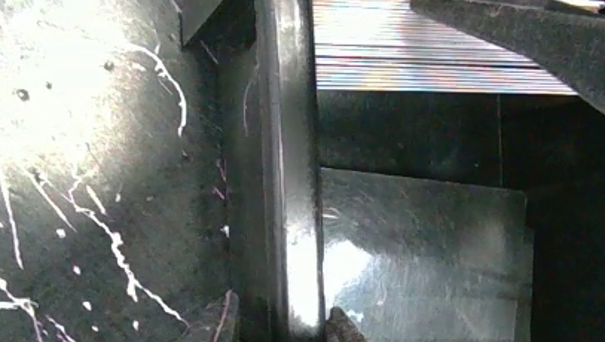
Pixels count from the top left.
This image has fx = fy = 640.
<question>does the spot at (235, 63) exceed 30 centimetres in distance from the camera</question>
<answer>No.</answer>
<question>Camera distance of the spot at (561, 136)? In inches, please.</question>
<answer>It's 8 inches away.</answer>
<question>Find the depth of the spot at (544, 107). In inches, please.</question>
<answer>The camera is 8 inches from the spot at (544, 107).</answer>
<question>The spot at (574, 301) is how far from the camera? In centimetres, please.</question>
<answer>Somewhere near 20 centimetres.</answer>
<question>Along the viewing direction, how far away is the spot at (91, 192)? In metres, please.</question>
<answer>I'd estimate 0.18 metres.</answer>
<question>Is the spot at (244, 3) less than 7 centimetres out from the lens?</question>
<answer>No.</answer>
